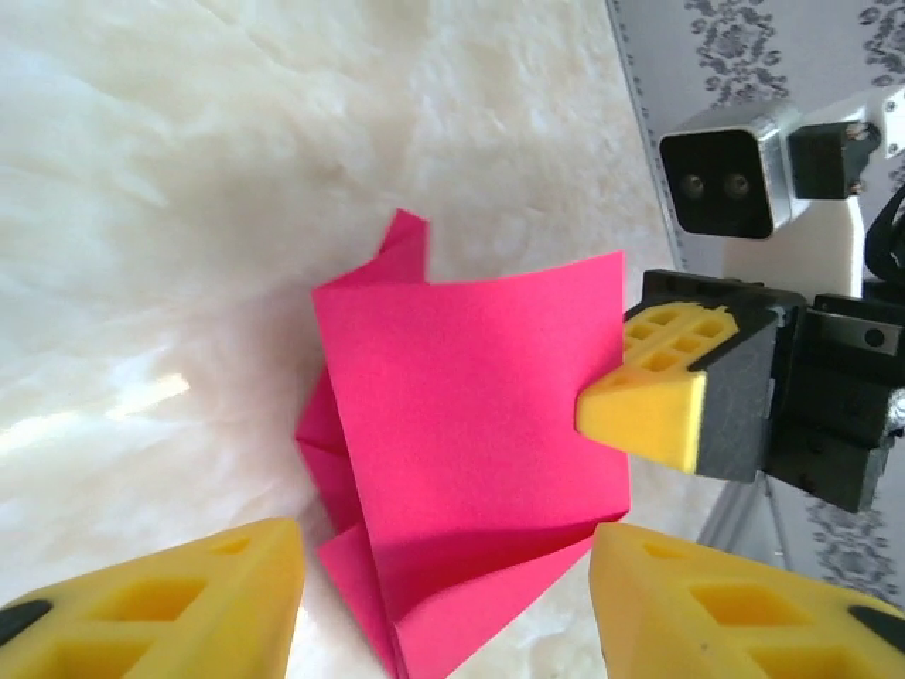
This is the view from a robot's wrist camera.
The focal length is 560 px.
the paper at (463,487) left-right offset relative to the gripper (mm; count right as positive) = 5
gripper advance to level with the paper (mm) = 69
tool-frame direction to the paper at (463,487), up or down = down
